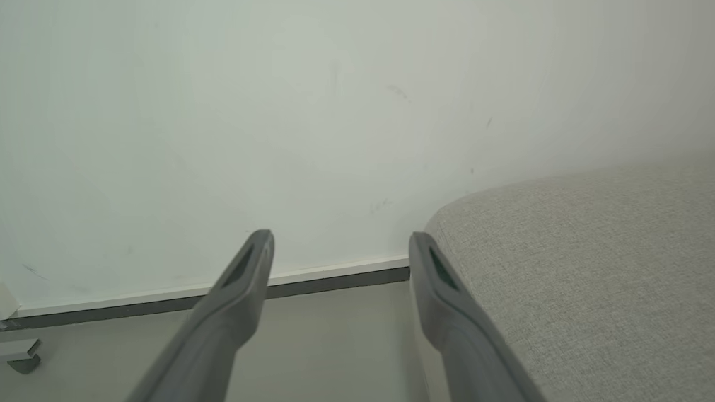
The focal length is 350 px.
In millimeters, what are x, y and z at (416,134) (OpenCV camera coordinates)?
(110, -126, 665)

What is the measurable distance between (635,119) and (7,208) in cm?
129.5

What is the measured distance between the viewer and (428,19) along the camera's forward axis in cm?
57.6

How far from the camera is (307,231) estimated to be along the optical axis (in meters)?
0.758

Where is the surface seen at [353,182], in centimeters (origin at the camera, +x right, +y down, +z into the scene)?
(-0.8, -3.6, 70.8)

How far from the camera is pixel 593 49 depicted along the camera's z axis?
601mm

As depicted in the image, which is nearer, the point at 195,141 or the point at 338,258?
the point at 195,141

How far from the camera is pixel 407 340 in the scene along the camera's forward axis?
67.9 centimetres

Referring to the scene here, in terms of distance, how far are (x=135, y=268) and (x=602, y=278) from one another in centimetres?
88.9

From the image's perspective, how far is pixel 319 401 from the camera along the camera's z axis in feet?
1.923

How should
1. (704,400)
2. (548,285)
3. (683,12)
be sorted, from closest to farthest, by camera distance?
1. (704,400)
2. (548,285)
3. (683,12)

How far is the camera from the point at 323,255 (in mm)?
791

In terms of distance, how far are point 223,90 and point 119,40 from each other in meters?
0.183

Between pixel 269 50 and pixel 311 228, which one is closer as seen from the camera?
pixel 269 50

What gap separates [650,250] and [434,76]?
0.434m

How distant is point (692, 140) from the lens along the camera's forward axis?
0.681 metres

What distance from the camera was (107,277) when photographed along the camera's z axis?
79.8 cm

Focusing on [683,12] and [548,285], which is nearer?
[548,285]

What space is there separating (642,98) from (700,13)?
0.151 meters

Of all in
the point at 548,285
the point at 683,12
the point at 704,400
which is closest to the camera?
the point at 704,400

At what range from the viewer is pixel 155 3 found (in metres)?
0.551

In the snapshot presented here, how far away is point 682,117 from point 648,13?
0.220 m

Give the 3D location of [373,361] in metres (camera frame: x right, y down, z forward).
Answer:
(0.029, 0.305, 0.645)
